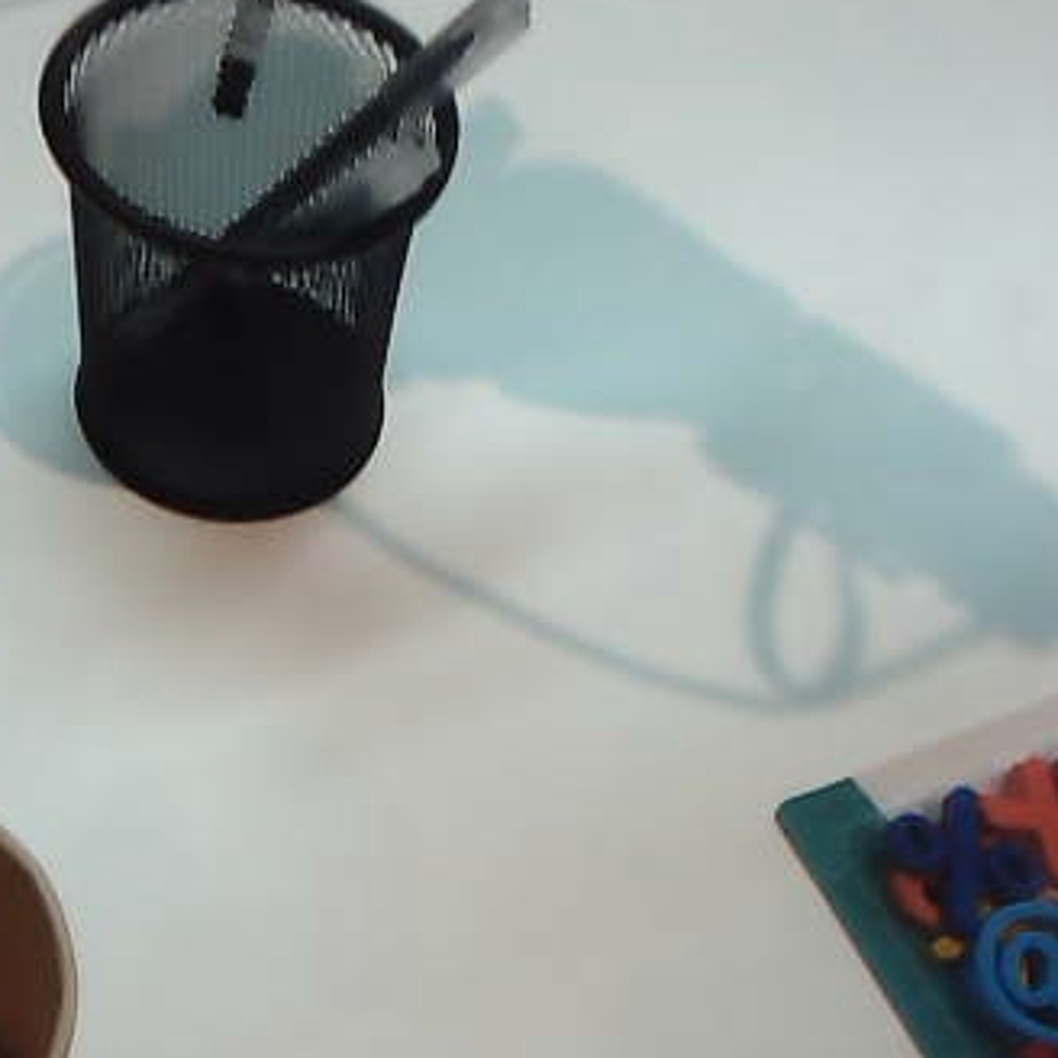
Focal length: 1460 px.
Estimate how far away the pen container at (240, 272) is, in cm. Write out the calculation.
True span ≈ 7.3 cm
Edge pixels: (75, 245), (408, 245)
Span in the image = 408 - 75 = 333 px
Depth = focal length × true span / span in the image = 1460 × 7.3 / 333 = 32.0 cm
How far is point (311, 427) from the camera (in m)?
0.366
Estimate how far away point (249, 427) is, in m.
0.354
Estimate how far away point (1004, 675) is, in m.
0.379
